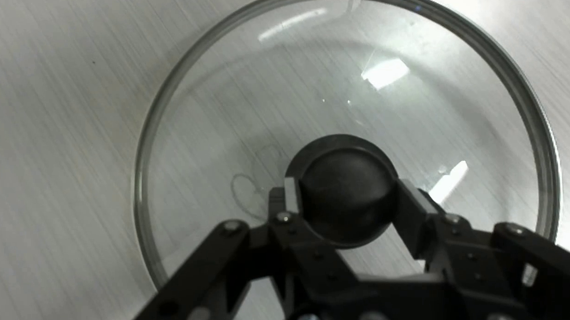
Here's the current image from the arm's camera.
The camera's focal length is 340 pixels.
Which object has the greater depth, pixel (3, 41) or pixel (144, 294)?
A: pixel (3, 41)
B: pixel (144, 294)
A: pixel (3, 41)
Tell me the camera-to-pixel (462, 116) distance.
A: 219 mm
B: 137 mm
A: 219 mm
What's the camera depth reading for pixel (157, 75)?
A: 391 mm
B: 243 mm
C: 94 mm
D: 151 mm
B: 243 mm
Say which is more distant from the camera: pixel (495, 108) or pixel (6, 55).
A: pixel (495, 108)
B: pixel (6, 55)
B: pixel (6, 55)
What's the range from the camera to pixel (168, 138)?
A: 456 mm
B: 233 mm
B: 233 mm
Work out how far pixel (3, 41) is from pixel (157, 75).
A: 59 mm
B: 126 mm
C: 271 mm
B: 126 mm
